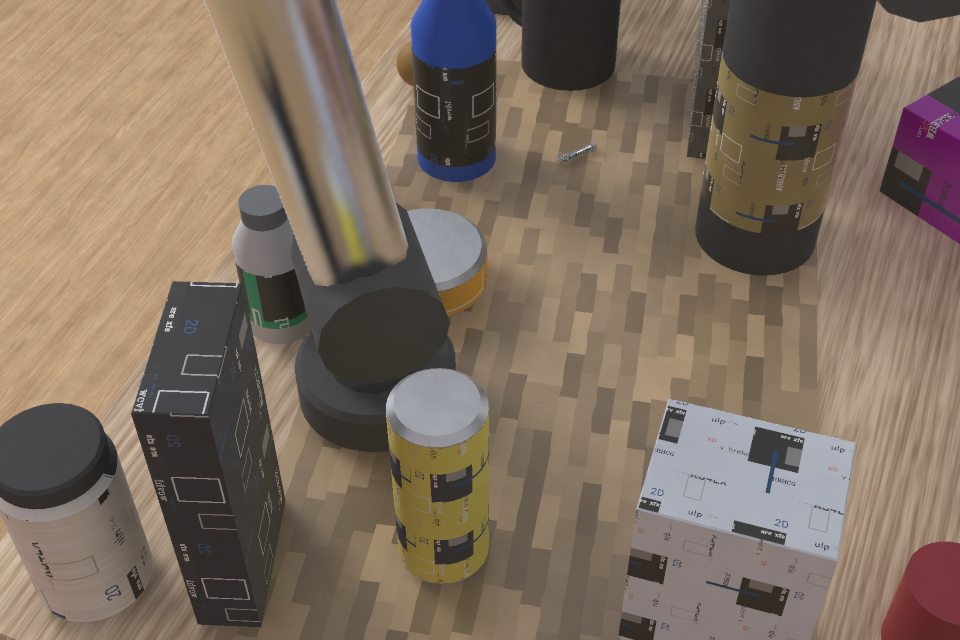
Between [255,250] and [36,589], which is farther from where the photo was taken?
[255,250]

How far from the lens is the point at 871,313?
2.899 feet

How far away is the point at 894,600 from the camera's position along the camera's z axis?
687 mm

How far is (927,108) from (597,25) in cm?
26.5

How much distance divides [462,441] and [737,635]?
6.43 inches

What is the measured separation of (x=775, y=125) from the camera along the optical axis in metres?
0.81

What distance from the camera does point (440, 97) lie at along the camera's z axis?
0.93m

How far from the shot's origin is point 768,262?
89.9 centimetres

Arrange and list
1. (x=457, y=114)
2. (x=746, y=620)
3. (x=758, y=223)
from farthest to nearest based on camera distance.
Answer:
(x=457, y=114) > (x=758, y=223) > (x=746, y=620)

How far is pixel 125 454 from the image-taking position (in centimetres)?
80.2

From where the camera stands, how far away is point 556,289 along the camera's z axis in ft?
2.95

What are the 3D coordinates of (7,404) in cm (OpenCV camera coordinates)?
(-71.8, 12.8, 193.7)

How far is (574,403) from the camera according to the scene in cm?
82.6

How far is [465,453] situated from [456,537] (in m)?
0.07

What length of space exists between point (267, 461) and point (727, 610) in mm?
268

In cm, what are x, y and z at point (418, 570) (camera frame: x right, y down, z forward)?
(-3.5, 14.3, 72.5)
